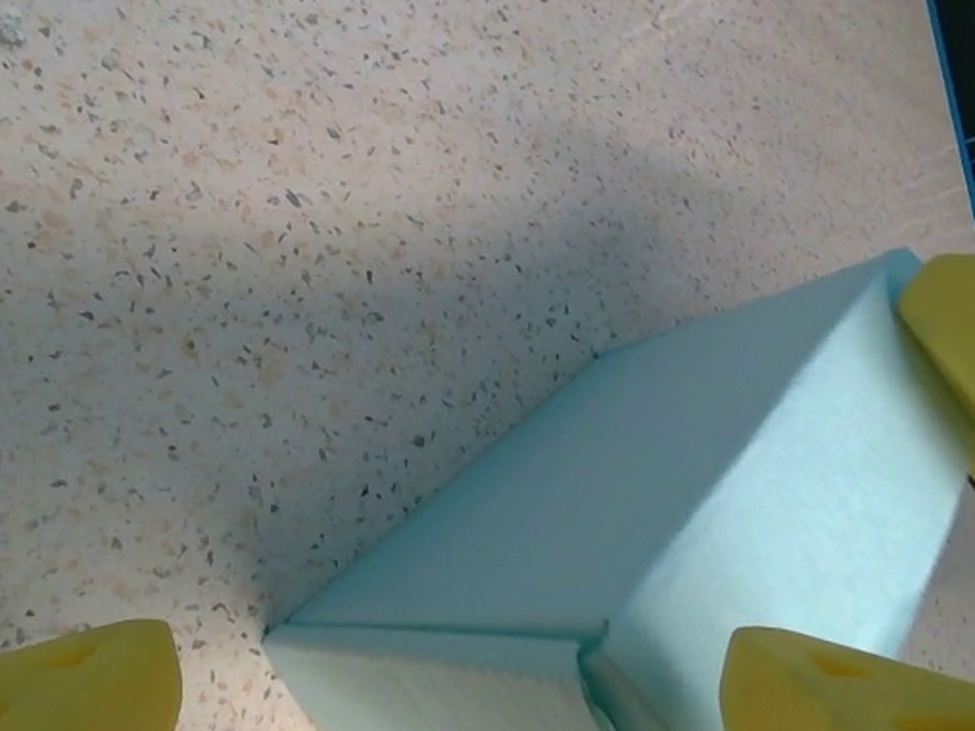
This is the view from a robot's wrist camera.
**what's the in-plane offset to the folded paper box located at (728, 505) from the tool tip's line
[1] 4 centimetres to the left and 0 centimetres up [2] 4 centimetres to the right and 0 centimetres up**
2

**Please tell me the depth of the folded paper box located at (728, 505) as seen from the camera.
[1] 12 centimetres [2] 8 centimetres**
1

